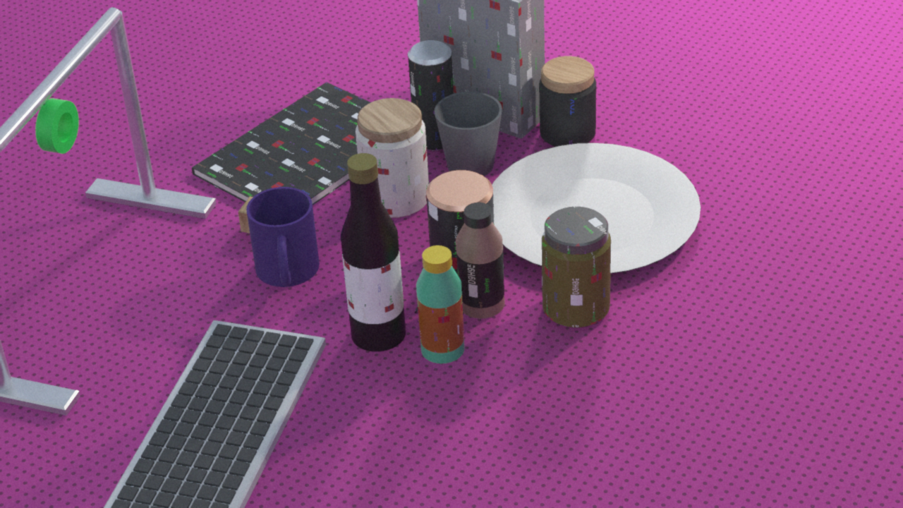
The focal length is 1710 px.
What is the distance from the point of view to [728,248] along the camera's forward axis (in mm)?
1954

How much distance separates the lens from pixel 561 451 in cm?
171.4

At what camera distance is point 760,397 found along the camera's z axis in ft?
5.779

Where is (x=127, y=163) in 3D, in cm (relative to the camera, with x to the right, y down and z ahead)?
(-40.5, -11.3, 213.7)

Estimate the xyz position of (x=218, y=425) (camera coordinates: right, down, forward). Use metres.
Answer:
(-0.237, 0.175, 1.741)

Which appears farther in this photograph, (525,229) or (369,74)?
(369,74)

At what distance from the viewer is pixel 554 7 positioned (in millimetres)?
2384

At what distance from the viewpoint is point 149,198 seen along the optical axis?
205.7cm

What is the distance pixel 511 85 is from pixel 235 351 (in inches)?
20.09

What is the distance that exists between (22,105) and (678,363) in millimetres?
733

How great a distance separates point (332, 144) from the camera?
2.129 meters

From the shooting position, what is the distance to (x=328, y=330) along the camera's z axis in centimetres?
187.3

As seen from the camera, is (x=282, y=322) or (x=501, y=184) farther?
(x=501, y=184)

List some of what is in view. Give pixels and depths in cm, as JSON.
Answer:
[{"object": "can", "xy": [430, 84], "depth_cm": 206.0}, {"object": "bottle", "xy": [439, 307], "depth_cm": 177.4}]

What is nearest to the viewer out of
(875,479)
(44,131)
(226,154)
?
(875,479)

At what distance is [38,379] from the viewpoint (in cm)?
183.3

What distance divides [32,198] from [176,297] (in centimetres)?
28.2

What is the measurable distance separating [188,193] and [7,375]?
14.91 inches
